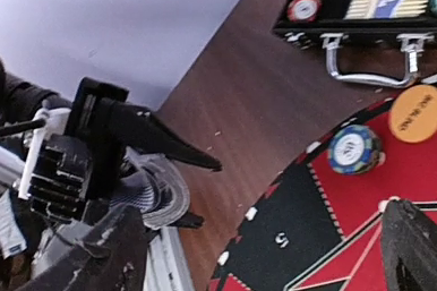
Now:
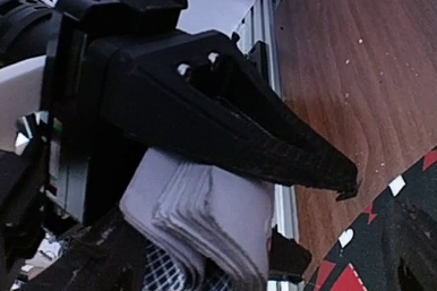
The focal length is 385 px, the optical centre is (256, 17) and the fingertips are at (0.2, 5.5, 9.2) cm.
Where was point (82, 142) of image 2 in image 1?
[95, 142]
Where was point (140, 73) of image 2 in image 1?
[127, 110]
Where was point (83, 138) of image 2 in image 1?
[96, 140]
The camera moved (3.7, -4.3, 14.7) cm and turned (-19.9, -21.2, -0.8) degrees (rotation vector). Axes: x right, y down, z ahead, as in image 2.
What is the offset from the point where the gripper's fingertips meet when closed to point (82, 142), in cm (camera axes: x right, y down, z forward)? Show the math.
Match in image 1: (95, 142)
Lens distortion: too large to triangulate
Depth by eye ~ 10.7 cm
Right of the camera ~ -5.4 cm
Down from the camera ~ 3.9 cm
Offset = (right, down, depth) - fingertips = (-5.4, 3.9, 10.7) - (0.2, 5.5, 9.2) = (-5.6, -1.6, 1.5) cm
Would closing now pinch that exact spot? no
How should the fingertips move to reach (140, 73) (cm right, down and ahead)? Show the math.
Match in image 1: (127, 110)
Lens distortion: too large to triangulate
Depth by eye ~ 9.9 cm
Right of the camera = (x - centre x) * depth / focal length = (140 - 256) * 9.9 / 385 = -3.0 cm
Down from the camera = (y - centre y) * depth / focal length = (73 - 17) * 9.9 / 385 = 1.4 cm
Offset = (right, down, depth) - fingertips = (-3.0, 1.4, 9.9) - (0.2, 5.5, 9.2) = (-3.2, -4.1, 0.7) cm
Would closing now pinch that exact spot? no
